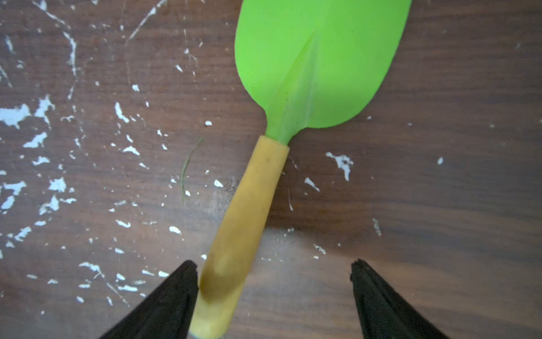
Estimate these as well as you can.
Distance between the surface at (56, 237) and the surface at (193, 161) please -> 13.4 centimetres
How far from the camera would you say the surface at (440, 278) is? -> 11.3 centimetres
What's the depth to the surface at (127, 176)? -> 12.9 centimetres
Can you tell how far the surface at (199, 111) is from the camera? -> 11.2 centimetres
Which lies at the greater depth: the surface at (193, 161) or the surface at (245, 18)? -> the surface at (193, 161)
